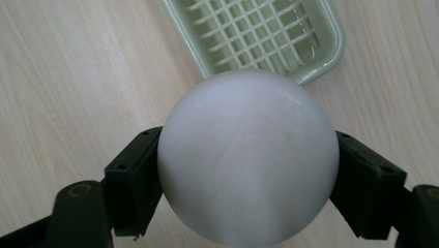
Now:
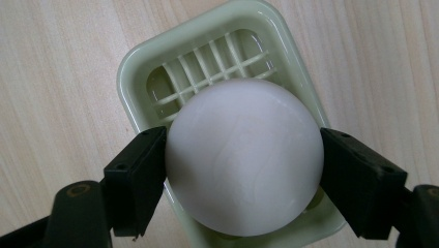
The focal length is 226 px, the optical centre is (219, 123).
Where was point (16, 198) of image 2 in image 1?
[47, 95]
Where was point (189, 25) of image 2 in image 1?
out of view
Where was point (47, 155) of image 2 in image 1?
[73, 51]
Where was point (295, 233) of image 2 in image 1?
[298, 71]
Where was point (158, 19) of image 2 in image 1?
out of view
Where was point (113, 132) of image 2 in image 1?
[131, 25]
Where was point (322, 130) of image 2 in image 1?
on the gripper
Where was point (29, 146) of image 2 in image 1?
[56, 44]
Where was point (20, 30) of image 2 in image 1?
out of view
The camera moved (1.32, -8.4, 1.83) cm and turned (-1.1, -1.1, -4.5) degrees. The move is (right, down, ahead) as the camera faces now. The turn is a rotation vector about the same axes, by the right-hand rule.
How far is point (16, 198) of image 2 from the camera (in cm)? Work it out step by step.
Match in image 1: (47, 95)
Lens distortion: small
Corrected for the turn = (47, 95) rotated by (1.1, 1.1, 4.5) degrees = (56, 78)
Parallax in y = 78 − 198 = -120 px
Pixels from centre = 78 − 123 = -45 px
Depth = (focal length × move down − pixels from centre × move ahead) ÷ parallax = (226 × (-8.4) − (-45) × 1.83) ÷ (-120) = (-1898.4 − (-82.35)) ÷ (-120) = -1816.05 ÷ (-120) = 15.1 cm
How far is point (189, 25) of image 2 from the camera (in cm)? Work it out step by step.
Match in image 1: out of view, so can't triangulate
Depth ≈ 10.0 cm
